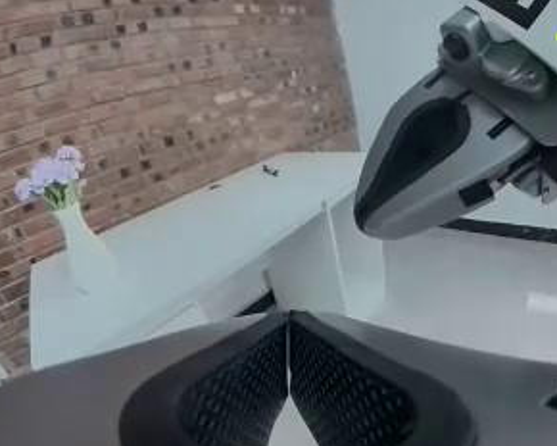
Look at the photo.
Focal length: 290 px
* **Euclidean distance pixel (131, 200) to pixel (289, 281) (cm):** 78.0
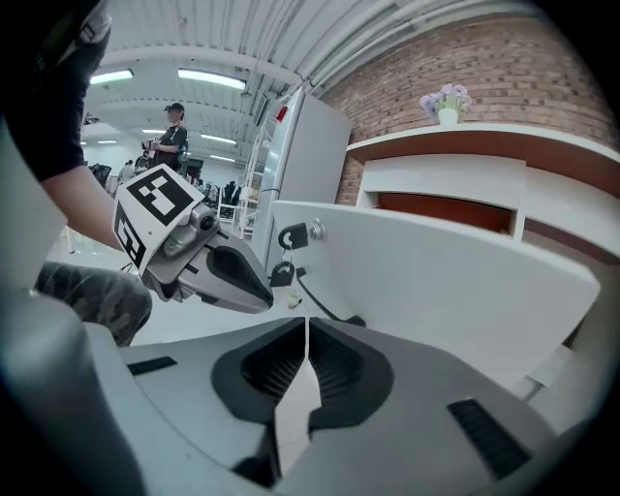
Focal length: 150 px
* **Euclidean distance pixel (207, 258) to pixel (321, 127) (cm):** 128.1
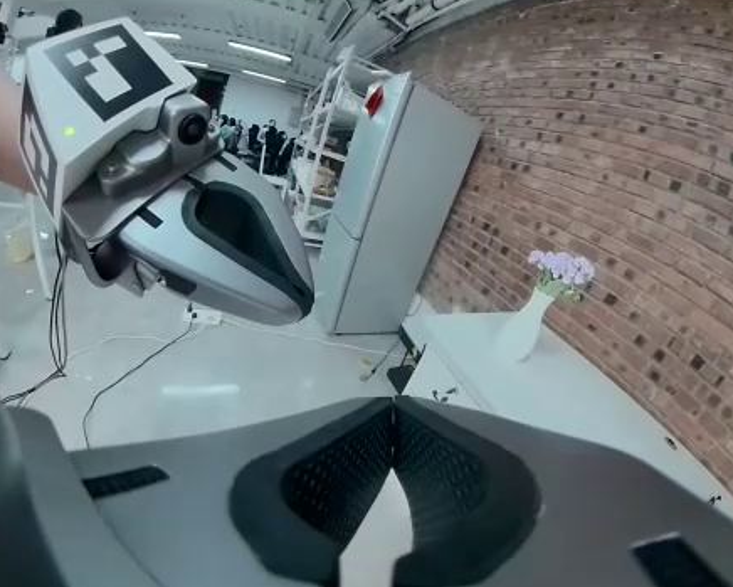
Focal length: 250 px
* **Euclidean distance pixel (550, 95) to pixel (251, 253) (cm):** 152.9
